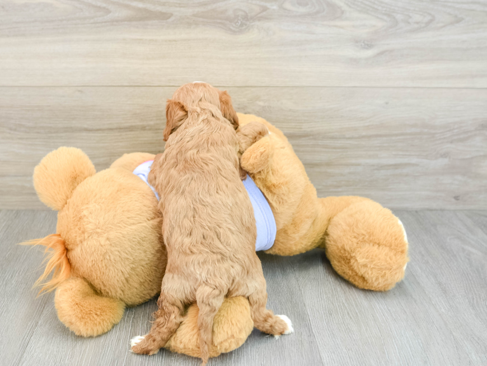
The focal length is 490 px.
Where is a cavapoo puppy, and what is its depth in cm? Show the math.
Pixel: (205, 219)
Opposite edges: (200, 82), (205, 362)
Size in pixels = √((205 − 200)² + (362 − 82)²) = 280 px
Actual size ≈ 32.5 cm
Distance = focal length × actual size / size in pixels = 490 × 32.5 / 280 = 56.9 cm
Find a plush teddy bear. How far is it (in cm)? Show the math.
Pixel: (136, 251)
Opposite edges: (27, 242), (402, 231)
Size in pixels = √((402 − 27)² + (242 − 231)²) = 375 px
Actual size ≈ 47.5 cm
Distance = focal length × actual size / size in pixels = 490 × 47.5 / 375 = 62.1 cm
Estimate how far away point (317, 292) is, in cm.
67.4
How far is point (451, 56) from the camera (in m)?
0.757
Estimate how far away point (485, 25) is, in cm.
73.9
